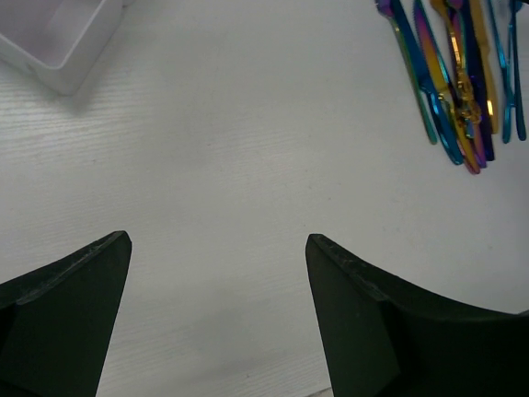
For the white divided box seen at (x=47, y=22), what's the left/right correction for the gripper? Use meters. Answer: 0.145 m left
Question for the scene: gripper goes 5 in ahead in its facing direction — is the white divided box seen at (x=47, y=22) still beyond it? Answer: yes
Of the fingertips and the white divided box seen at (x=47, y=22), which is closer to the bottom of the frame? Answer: the fingertips
